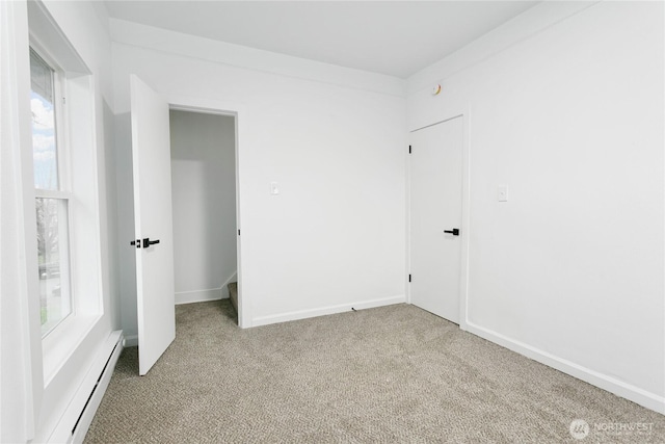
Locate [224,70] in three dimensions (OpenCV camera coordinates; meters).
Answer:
(-0.93, -1.31, 2.68)

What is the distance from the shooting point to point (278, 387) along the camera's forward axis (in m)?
1.89

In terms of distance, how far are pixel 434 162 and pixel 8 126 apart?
2934 mm

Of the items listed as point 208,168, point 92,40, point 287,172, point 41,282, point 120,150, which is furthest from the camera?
point 208,168

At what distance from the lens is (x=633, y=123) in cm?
172

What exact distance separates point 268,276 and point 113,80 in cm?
199

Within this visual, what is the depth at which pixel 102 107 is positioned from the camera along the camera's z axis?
2.08 m

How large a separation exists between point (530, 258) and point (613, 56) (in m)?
1.31

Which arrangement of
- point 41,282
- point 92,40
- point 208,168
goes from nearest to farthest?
point 41,282 → point 92,40 → point 208,168

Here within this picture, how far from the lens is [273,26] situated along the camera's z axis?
95.8 inches

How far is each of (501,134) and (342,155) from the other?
1.43 meters

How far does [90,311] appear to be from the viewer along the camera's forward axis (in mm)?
1906

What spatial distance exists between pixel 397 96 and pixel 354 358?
2.70m

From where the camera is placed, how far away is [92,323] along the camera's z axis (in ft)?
5.90

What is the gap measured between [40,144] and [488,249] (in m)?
2.98

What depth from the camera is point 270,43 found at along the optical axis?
269cm

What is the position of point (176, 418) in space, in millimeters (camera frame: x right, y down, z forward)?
(-809, 1016, 1604)

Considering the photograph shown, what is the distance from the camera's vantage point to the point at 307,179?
3033 millimetres

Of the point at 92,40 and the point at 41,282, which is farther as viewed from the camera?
the point at 92,40

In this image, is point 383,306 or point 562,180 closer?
point 562,180

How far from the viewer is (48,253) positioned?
1605 millimetres

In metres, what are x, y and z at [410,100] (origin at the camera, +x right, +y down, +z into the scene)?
(0.86, -1.33, 3.38)

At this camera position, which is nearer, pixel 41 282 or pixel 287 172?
pixel 41 282
